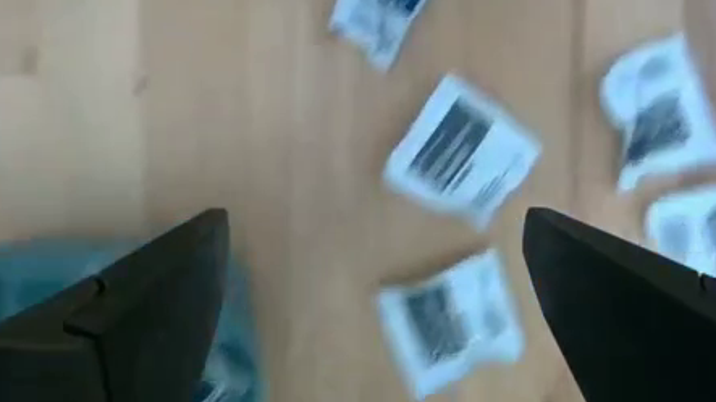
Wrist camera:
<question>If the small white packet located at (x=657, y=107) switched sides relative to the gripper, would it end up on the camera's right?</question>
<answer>No.</answer>
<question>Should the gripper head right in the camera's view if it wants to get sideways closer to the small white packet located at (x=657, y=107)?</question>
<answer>Yes.</answer>
